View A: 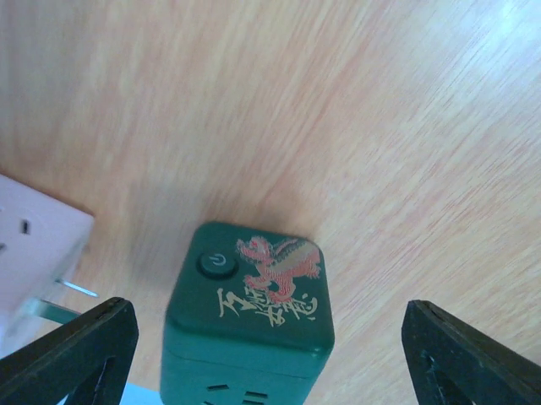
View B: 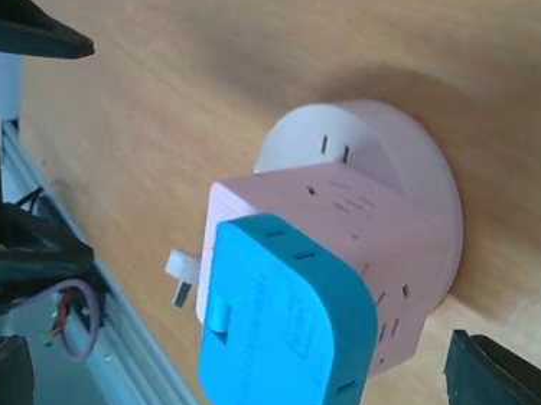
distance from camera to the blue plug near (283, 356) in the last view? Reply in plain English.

15.2 centimetres from the camera.

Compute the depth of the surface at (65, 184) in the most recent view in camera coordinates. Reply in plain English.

Depth: 61.8 centimetres.

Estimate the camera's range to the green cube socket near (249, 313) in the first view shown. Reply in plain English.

Its depth is about 10.4 centimetres.

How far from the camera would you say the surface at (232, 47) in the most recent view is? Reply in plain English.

32.7 centimetres or so.

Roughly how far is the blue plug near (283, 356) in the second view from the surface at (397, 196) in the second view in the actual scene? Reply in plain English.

I get 8.0 centimetres.

